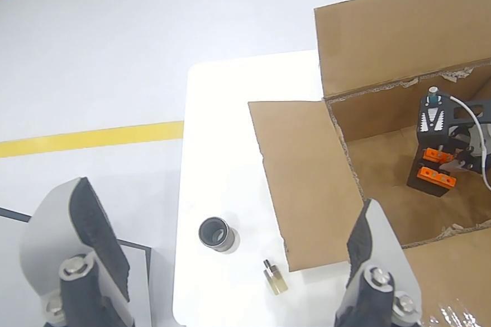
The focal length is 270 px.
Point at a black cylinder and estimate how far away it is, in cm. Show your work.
Pixel: (217, 236)
Opposite edges: (206, 246), (227, 224)
Span in pixels = √((227 - 206)² + (246 - 224)²) = 30 px
Physical span ≈ 4.9 cm
Depth = focal length × physical span / span in pixels = 270 × 4.9 / 30 = 44.1 cm
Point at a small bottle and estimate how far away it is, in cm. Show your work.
Pixel: (275, 280)
Opposite edges: (265, 259), (282, 292)
Span in pixels = √((282 - 265)² + (292 - 259)²) = 37 px
Physical span ≈ 6.3 cm
Depth = focal length × physical span / span in pixels = 270 × 6.3 / 37 = 46.0 cm
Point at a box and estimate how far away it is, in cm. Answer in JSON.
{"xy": [419, 38], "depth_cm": 34.9}
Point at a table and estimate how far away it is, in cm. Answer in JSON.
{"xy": [236, 119], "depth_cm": 59.1}
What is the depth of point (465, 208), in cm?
46.7
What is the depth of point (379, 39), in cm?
35.1
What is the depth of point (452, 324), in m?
0.266
